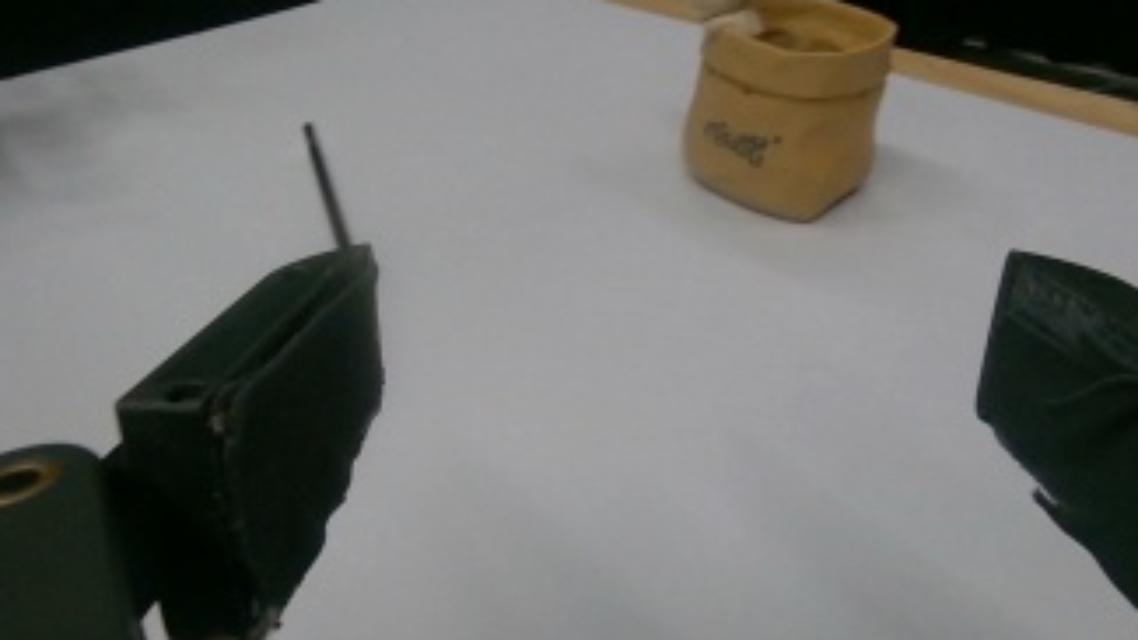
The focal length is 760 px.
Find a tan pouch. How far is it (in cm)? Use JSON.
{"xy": [779, 134], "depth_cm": 31.1}
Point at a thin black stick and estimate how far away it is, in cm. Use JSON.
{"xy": [313, 148], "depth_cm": 39.9}
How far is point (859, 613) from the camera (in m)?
0.19
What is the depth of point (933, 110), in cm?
42.1
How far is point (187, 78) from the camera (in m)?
0.50
